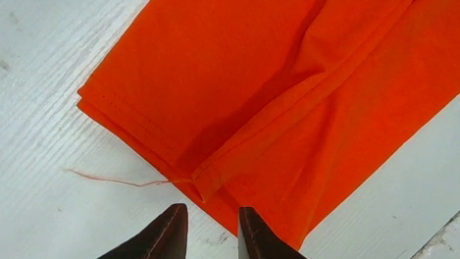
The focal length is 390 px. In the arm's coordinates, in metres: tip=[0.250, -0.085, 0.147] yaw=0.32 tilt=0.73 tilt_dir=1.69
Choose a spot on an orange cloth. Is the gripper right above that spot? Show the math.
Orange cloth: pixel (294, 51)
Spot straight below the gripper: (188, 165)
Error right in the image ≈ 0.073 m
Error up in the image ≈ 0.078 m
Image right, in the arm's axes = (cos(yaw), sin(yaw)) = (cos(0.32), sin(0.32)) = (0.949, 0.315)
Image up, in the arm's axes = (-sin(yaw), cos(yaw)) = (-0.315, 0.949)
Move = error right × image right + error up × image up = 0.073 × (0.949, 0.315) + 0.078 × (-0.315, 0.949) = (0.045, 0.097) m
New position = tip + move = (0.250, -0.085) + (0.045, 0.097) = (0.295, 0.012) m
Distance to move = √(0.045² + 0.097²) = 0.107 m
Lined up (within 0.02 m)? 0.107 ≥ 0.02, so no
